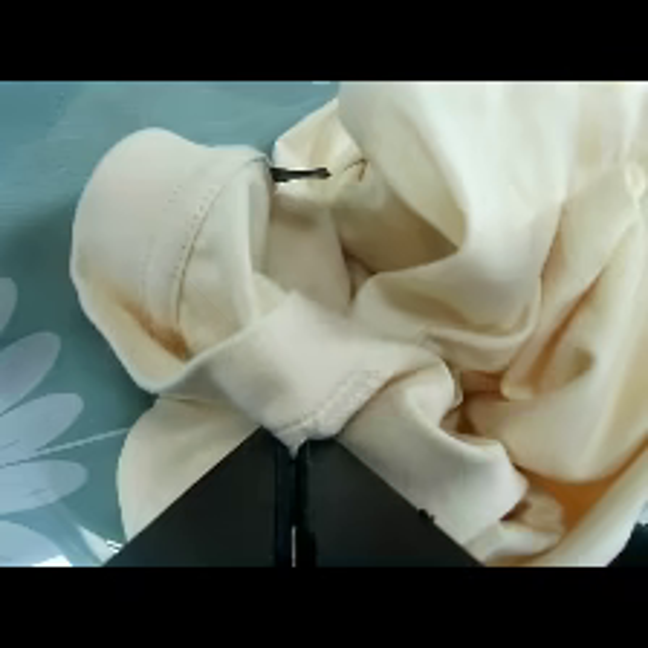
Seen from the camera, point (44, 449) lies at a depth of 18.8 centimeters.
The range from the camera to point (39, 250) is 18.0 centimeters.
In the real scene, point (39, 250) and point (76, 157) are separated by 2.6 centimeters, point to point.
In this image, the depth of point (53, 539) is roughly 19.3 centimeters.
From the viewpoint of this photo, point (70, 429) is 19.3 centimeters away.
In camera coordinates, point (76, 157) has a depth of 18.2 centimeters.
